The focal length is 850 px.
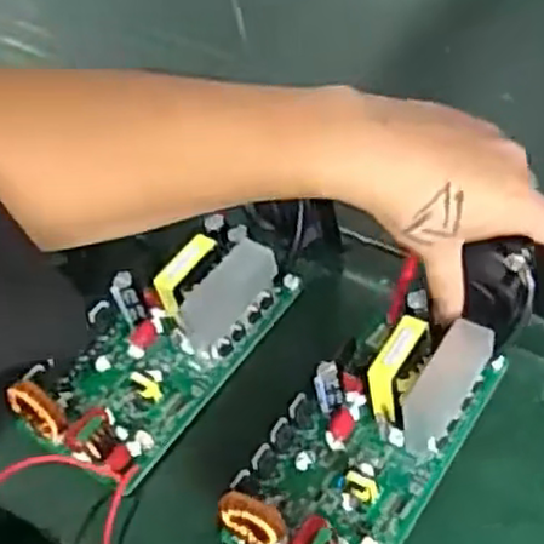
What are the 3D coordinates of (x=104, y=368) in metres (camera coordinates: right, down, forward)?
(-0.109, 0.066, 0.579)

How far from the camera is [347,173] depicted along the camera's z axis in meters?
0.424

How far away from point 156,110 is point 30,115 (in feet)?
0.178

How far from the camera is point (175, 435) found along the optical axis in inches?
21.30

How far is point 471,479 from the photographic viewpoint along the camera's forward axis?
1.592 ft

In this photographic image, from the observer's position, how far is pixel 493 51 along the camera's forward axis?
118.1 cm

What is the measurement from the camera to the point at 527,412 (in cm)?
50.3

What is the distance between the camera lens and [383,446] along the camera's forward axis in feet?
1.639

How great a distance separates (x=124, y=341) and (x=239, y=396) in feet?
0.284

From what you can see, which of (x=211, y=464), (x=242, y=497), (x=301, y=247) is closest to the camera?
(x=242, y=497)

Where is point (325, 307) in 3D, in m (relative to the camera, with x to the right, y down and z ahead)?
(0.038, 0.026, 0.614)

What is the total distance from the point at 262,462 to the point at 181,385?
8.7cm

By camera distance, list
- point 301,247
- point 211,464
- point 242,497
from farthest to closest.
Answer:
1. point 301,247
2. point 211,464
3. point 242,497

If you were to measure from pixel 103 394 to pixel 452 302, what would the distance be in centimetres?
23.3

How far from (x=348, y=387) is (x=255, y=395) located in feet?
0.232

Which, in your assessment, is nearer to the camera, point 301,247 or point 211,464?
point 211,464

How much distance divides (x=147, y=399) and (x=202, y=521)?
3.62 inches

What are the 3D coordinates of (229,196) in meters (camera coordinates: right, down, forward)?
(-0.020, -0.035, 0.429)

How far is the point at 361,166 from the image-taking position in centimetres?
42.3

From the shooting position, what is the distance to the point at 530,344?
53.6 centimetres

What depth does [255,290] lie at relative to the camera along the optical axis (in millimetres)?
557
